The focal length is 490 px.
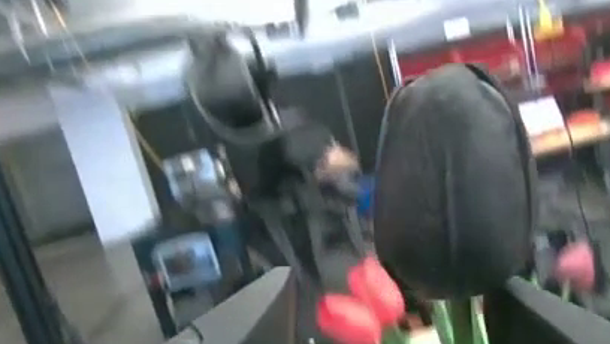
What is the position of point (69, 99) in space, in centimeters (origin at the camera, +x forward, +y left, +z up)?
(476.2, 219.5, 67.1)

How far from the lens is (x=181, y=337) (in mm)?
71

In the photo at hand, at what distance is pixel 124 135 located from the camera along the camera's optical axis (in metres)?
4.81

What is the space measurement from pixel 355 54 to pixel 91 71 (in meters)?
2.46

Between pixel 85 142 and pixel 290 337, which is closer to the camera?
pixel 290 337

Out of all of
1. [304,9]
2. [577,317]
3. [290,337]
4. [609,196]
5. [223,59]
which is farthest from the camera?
[304,9]

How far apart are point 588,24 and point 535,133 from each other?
1.83 meters

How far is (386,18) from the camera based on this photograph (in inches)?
180.72

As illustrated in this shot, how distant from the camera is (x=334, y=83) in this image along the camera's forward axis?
4.58m

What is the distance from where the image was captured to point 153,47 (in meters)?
4.72

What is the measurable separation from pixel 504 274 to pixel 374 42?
469.8 cm

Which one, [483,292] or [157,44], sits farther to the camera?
[157,44]

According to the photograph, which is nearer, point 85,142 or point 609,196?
point 609,196

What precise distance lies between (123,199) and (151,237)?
237.5 centimetres

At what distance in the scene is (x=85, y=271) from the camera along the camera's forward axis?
494.0 cm

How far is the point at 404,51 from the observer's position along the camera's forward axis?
4.59 meters

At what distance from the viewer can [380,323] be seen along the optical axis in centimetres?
33.4

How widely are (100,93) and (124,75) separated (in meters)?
0.28

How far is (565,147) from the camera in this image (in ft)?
9.96

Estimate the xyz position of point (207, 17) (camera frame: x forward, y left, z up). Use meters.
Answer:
(4.557, 0.874, 1.397)

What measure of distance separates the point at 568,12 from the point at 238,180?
199.16 inches

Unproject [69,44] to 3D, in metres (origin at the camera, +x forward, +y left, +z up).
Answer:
(4.584, 2.100, 1.138)

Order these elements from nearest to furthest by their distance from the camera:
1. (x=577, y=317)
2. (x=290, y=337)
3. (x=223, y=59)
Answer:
(x=577, y=317) < (x=290, y=337) < (x=223, y=59)
